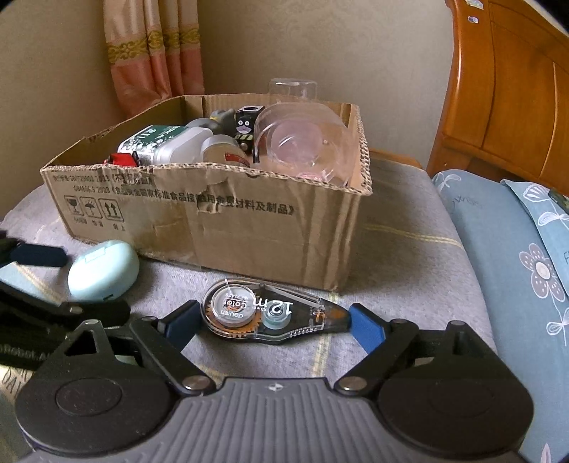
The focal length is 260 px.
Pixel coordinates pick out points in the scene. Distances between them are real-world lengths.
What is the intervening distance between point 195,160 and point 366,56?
0.713m

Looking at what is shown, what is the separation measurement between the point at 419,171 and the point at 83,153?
40.3 centimetres

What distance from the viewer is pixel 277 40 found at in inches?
25.34

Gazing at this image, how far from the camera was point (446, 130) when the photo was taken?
1.732ft

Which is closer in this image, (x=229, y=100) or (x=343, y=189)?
(x=343, y=189)

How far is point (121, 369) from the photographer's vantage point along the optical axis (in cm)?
5.5

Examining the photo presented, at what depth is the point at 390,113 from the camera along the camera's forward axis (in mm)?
704

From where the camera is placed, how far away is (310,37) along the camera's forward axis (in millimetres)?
616

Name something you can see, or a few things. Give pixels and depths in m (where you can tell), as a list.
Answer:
- blue case (103, 269): 0.151 m
- box (249, 228): 0.142 m
- blue floral pillow (515, 256)
- wooden headboard (505, 92)
- clear correction tape dispenser (270, 310)

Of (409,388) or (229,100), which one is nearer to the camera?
(409,388)

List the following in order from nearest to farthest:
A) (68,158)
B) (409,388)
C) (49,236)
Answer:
(409,388), (68,158), (49,236)

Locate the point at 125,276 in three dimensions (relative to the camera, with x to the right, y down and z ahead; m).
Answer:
(-0.100, 0.022, 0.158)

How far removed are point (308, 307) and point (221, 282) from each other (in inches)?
1.93

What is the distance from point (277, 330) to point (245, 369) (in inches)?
1.13

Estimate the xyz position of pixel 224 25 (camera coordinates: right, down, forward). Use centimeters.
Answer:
(-16.3, -71.1, 63.5)

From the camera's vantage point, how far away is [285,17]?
0.586m

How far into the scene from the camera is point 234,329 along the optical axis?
0.132 metres

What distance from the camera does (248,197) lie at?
130 millimetres
